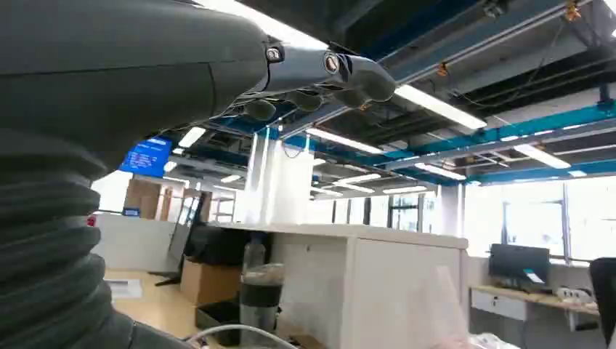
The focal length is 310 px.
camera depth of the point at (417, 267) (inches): 15.6
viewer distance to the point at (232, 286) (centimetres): 99.6
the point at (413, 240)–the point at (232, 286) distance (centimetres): 76.4
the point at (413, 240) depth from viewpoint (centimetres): 39.5
